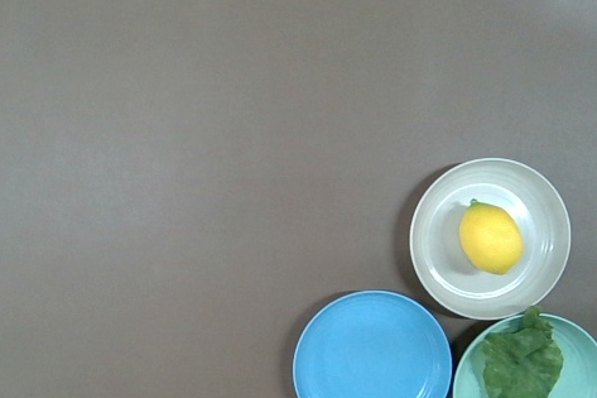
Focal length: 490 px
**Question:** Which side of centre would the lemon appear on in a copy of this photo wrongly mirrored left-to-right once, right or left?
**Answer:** Left.

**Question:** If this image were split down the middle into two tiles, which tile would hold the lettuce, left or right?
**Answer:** Right.

